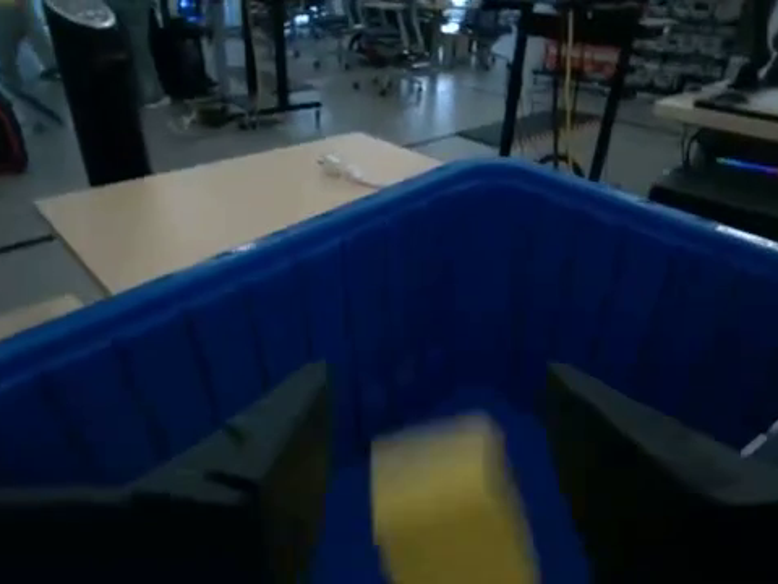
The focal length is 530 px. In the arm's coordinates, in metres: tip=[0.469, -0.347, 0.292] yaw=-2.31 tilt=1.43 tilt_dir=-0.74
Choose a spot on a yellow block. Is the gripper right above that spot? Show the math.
Yellow block: at (444, 493)
Where the gripper would land: below the picture
Error right in the picture: about 0.000 m
Error up in the picture: about -0.025 m (as if seen from straight overhead; perspective puts the point's pixel above the landing spot)
Picture right, in the arm's axes = (cos(yaw), sin(yaw)) = (cos(-2.31), sin(-2.31)) = (-0.674, -0.739)
Picture up, in the arm's axes = (-sin(yaw), cos(yaw)) = (0.739, -0.674)
Move = error right * picture right + error up * picture up = 0.000 * (-0.674, -0.739) + (-0.025) * (0.739, -0.674) = (-0.018, 0.017) m
Target = tip + move = (0.469, -0.347) + (-0.018, 0.017) = (0.451, -0.330) m
Distance to move = sqrt((-0.018)^2 + 0.017^2) = 0.025 m
Lined up (within 0.02 m)? 0.025 >= 0.02, so no
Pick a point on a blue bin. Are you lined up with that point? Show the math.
Blue bin: at (183, 373)
Where the gripper would land: below the picture
Error right in the picture: about -0.108 m
Error up in the picture: about 0.129 m
Picture right, in the arm's axes = (cos(yaw), sin(yaw)) = (cos(-2.31), sin(-2.31)) = (-0.674, -0.739)
Picture up, in the arm's axes = (-sin(yaw), cos(yaw)) = (0.739, -0.674)
Move = error right * picture right + error up * picture up = -0.108 * (-0.674, -0.739) + 0.129 * (0.739, -0.674) = (0.168, -0.007) m
Target = tip + move = (0.469, -0.347) + (0.168, -0.007) = (0.637, -0.354) m
Distance to move = sqrt(0.168^2 + (-0.007)^2) = 0.168 m
Lined up (within 0.02 m)? 0.168 >= 0.02, so no
